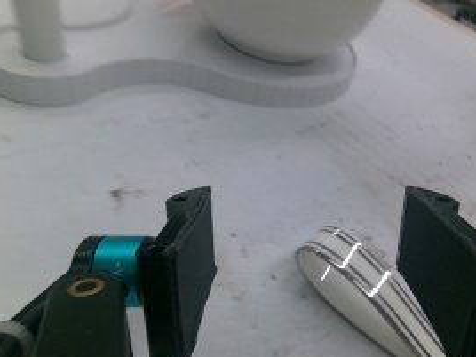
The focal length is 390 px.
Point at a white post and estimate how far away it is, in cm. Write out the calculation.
Location: (41, 52)
Edge pixels: (21, 32), (61, 27)
Size in the image = √((61 - 21)² + (32 - 27)²) = 40 px
Real size ≈ 1.8 cm
Distance from the camera = focal length · real size / size in the image = 390 · 1.8 / 40 = 17.6 cm
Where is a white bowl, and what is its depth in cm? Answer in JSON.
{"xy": [279, 31], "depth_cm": 22.1}
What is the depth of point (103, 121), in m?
0.193
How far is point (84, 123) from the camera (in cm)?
18.9
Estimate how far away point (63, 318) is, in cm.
6.1
